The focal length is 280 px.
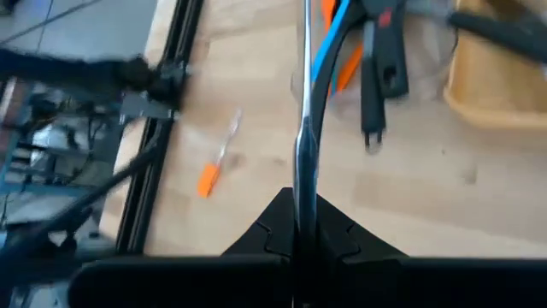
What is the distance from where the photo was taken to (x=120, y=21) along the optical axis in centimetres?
263.8

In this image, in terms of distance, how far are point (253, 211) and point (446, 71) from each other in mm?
330

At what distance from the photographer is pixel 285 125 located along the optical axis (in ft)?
1.459

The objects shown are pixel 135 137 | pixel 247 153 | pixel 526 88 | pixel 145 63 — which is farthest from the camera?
pixel 135 137

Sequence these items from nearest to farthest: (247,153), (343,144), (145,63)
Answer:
1. (343,144)
2. (247,153)
3. (145,63)

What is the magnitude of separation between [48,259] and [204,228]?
24.7 centimetres

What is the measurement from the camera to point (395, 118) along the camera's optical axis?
35.8cm

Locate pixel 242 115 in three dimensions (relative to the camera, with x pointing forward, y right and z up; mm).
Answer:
(496, -54, 65)

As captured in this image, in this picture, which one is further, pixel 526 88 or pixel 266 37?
pixel 266 37

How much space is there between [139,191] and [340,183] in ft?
1.428

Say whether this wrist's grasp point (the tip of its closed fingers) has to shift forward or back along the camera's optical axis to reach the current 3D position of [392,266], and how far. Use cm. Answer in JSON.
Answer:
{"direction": "back", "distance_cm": 6.9}

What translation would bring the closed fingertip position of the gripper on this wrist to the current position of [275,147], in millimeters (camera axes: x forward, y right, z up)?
(337, -6, 26)

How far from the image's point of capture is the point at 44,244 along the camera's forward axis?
0.442m

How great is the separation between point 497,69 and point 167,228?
0.569m

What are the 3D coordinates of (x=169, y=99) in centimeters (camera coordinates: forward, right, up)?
(58.7, -21.8, 11.2)

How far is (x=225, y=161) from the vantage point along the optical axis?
497 millimetres

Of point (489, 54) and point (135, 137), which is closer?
point (489, 54)

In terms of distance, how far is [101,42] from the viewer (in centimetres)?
276.4

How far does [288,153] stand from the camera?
1.417 feet

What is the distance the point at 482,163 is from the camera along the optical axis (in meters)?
0.301

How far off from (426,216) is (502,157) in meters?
0.099

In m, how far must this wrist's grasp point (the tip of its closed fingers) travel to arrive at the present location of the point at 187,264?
0.077

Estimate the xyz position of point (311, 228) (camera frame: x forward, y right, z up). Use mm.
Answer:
(81, 11, -22)

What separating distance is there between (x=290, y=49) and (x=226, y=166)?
0.230m

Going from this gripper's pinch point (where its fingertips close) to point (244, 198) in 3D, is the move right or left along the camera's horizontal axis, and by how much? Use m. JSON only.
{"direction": "left", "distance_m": 0.056}

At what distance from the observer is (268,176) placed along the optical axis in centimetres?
44.2

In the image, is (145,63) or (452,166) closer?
(452,166)
